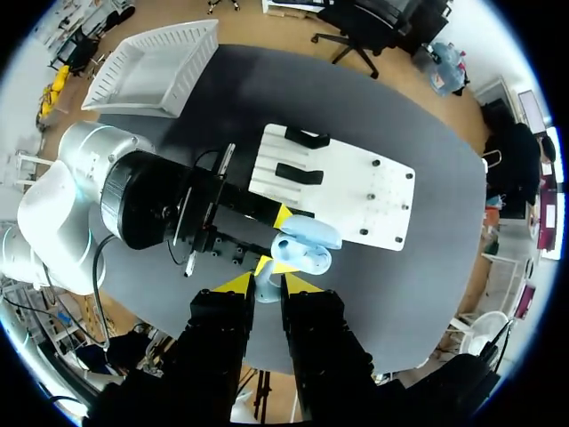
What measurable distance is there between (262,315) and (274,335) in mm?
55

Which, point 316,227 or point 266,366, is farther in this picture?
point 266,366

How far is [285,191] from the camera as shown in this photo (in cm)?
29.2

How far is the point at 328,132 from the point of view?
11.80 inches

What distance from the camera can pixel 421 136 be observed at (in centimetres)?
29.6

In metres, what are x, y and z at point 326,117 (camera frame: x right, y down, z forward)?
(0.094, -0.160, 0.300)

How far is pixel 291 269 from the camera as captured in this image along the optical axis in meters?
0.16

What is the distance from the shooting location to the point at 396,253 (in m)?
0.29

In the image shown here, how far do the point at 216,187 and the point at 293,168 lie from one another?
0.15 metres

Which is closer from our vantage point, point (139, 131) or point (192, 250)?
point (192, 250)

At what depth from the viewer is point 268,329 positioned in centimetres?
29.9

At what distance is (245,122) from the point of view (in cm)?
30.3

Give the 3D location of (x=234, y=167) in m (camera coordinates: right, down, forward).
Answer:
(-0.065, -0.065, 0.302)

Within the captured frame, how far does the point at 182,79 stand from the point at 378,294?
1.782 feet

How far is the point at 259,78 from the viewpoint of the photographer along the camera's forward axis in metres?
0.30

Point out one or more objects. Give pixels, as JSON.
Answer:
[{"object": "small pale earbud", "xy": [265, 290]}]

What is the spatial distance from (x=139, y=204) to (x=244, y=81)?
1.056 feet

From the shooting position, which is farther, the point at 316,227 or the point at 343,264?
the point at 343,264
